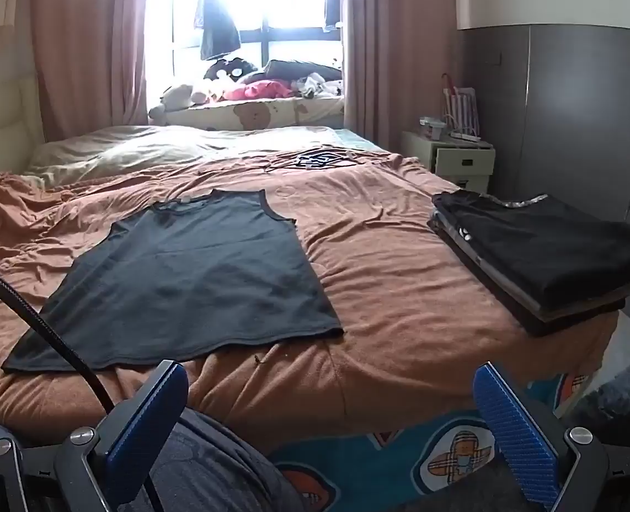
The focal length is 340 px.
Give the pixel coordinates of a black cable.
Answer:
(31,313)

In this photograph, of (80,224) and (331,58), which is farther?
(331,58)

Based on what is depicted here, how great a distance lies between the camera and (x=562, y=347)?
17.50 inches

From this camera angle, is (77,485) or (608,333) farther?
(608,333)

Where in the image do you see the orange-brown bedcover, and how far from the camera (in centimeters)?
(390, 291), 52.8 centimeters

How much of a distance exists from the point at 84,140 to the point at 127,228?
1164 mm

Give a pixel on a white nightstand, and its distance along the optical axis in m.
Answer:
(462, 159), 1.631 m

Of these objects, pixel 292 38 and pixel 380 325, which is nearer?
pixel 380 325

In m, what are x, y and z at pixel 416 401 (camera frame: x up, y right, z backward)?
(-0.173, 0.119, -0.374)

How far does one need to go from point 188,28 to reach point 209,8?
204 mm

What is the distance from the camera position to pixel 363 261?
2.016 ft

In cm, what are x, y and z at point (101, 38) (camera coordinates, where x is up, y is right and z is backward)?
(116.7, -117.0, -133.4)

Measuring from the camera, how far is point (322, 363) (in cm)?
40.5

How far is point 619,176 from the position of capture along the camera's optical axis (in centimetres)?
92.9

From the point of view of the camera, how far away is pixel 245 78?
200.8cm

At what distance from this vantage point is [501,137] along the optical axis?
1618 millimetres

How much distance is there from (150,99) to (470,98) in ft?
5.952

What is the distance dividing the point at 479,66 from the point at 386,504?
6.922 feet

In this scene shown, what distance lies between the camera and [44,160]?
1.342m

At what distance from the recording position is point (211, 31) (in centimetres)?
179.7
